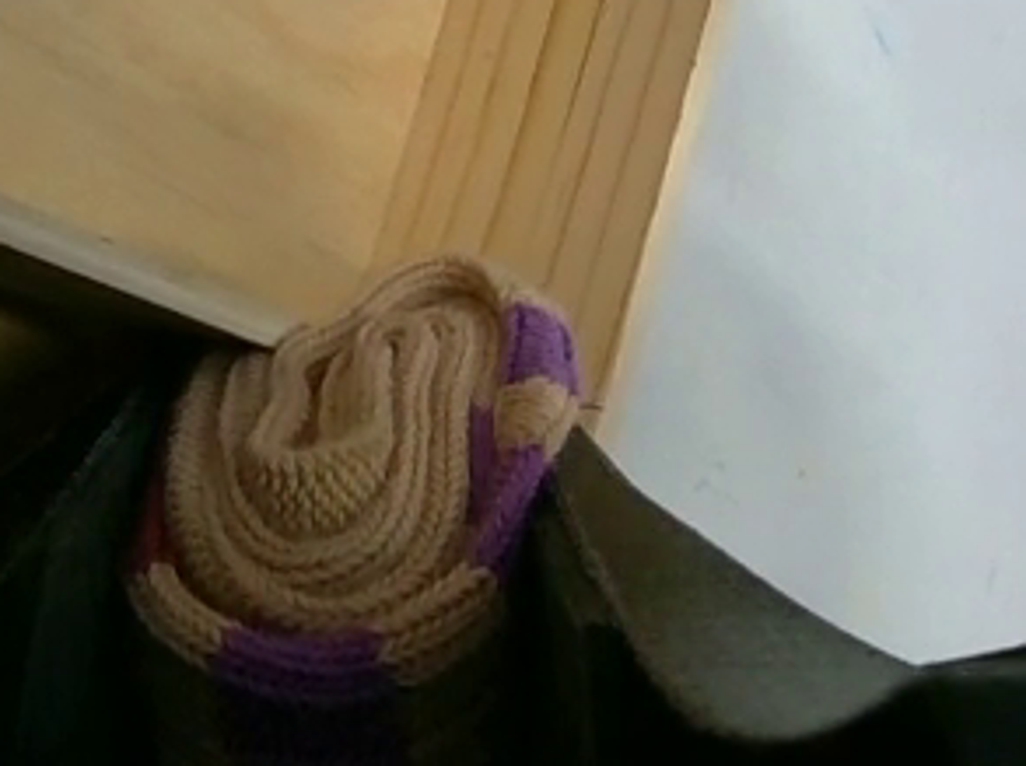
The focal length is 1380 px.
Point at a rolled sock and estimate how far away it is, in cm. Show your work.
Pixel: (344, 438)
Endpoints: (138, 647), (497, 683)
Size in the image = √((497 − 138)² + (683 − 647)²) = 361 px
Real size ≈ 2.9 cm
Distance = focal length × real size ÷ size in the image = 1380 × 2.9 ÷ 361 = 11.1 cm
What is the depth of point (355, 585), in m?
0.11
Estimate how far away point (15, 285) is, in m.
0.15
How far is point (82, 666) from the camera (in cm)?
9.6
